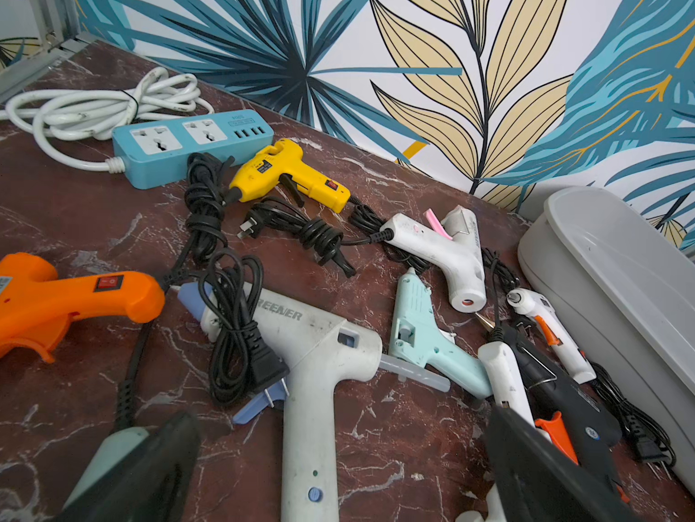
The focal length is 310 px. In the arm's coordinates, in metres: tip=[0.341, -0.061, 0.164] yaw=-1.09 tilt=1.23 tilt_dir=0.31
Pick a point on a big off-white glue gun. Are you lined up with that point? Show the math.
Big off-white glue gun: pixel (329, 350)
Spot straight below the gripper: (245, 481)
Error right in the image ≈ 0.041 m
Error up in the image ≈ 0.074 m
Image right, in the arm's axes = (cos(yaw), sin(yaw)) = (cos(-1.09), sin(-1.09)) = (0.462, -0.887)
Image up, in the arm's axes = (-sin(yaw), cos(yaw)) = (0.887, 0.462)
Move = error right × image right + error up × image up = 0.041 × (0.462, -0.887) + 0.074 × (0.887, 0.462) = (0.085, -0.002) m
Target = tip + move = (0.341, -0.061) + (0.085, -0.002) = (0.426, -0.063) m
Distance to move = √(0.085² + (-0.002)²) = 0.085 m
Lined up (within 0.02 m)? 0.085 ≥ 0.02, so no
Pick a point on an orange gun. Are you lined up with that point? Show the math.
Orange gun: pixel (24, 311)
Spot straight below the gripper: (245, 481)
Error right in the image ≈ -0.148 m
Error up in the image ≈ 0.068 m
Image right, in the arm's axes = (cos(yaw), sin(yaw)) = (cos(-1.09), sin(-1.09)) = (0.462, -0.887)
Image up, in the arm's axes = (-sin(yaw), cos(yaw)) = (0.887, 0.462)
Move = error right × image right + error up × image up = -0.148 × (0.462, -0.887) + 0.068 × (0.887, 0.462) = (-0.008, 0.163) m
Target = tip + move = (0.341, -0.061) + (-0.008, 0.163) = (0.333, 0.102) m
Distance to move = √((-0.008)² + 0.163²) = 0.163 m
Lined up (within 0.02 m)? 0.163 ≥ 0.02, so no
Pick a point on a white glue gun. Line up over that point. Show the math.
White glue gun: pixel (529, 303)
Spot straight below the gripper: (245, 481)
Error right in the image ≈ 0.295 m
Error up in the image ≈ 0.170 m
Image right, in the arm's axes = (cos(yaw), sin(yaw)) = (cos(-1.09), sin(-1.09)) = (0.462, -0.887)
Image up, in the arm's axes = (-sin(yaw), cos(yaw)) = (0.887, 0.462)
Move = error right × image right + error up × image up = 0.295 × (0.462, -0.887) + 0.170 × (0.887, 0.462) = (0.287, -0.183) m
Target = tip + move = (0.341, -0.061) + (0.287, -0.183) = (0.628, -0.244) m
Distance to move = √(0.287² + (-0.183)²) = 0.340 m
Already lined up (within 0.02 m)? 0.340 ≥ 0.02, so no
